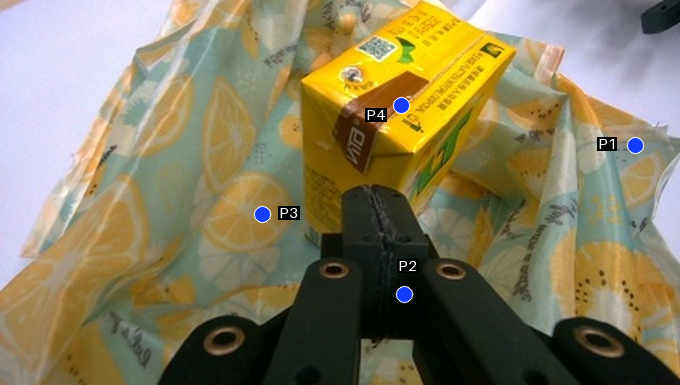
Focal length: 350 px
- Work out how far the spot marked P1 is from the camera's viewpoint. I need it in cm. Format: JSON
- {"answer_cm": 16}
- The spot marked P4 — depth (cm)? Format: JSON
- {"answer_cm": 10}
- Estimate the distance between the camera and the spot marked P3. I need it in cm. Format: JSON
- {"answer_cm": 19}
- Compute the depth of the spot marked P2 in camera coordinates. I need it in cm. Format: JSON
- {"answer_cm": 8}
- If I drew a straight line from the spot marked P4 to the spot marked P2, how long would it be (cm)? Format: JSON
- {"answer_cm": 5}
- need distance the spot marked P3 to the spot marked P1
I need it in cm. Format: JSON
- {"answer_cm": 18}
